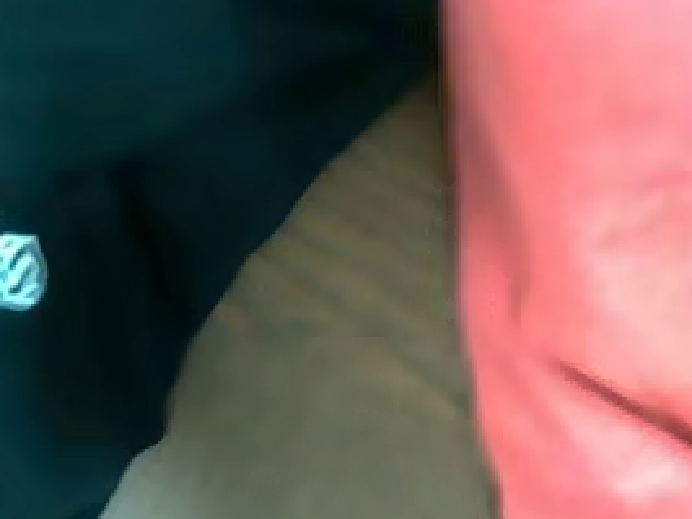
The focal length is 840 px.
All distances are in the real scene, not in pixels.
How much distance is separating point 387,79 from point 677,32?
9.8cm

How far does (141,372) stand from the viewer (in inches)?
8.68

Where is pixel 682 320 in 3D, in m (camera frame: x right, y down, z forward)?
(0.106, 0.020, 0.284)

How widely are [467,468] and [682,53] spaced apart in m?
0.154

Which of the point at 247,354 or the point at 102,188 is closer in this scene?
the point at 102,188

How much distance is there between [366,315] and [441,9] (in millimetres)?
105

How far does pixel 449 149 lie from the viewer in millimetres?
285

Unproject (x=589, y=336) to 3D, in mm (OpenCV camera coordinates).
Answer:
(75, 24, 275)

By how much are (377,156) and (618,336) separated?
0.094 metres

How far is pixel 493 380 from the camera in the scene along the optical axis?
10.64 inches

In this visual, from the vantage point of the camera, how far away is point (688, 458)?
0.275 m

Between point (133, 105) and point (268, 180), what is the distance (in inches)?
1.84

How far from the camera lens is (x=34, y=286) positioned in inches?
8.20

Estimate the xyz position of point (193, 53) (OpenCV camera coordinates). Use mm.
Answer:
(-48, -63, 260)

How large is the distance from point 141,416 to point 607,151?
17.1cm

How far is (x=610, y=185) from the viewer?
0.933ft

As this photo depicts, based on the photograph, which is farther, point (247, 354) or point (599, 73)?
point (599, 73)

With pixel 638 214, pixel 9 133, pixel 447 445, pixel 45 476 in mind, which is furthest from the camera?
pixel 638 214

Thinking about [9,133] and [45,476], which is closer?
[45,476]

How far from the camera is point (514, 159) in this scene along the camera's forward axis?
0.277 m

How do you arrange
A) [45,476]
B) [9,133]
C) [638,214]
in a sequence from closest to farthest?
[45,476]
[9,133]
[638,214]

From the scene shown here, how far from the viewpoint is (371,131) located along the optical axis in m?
0.278

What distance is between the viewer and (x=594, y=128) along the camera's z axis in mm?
286
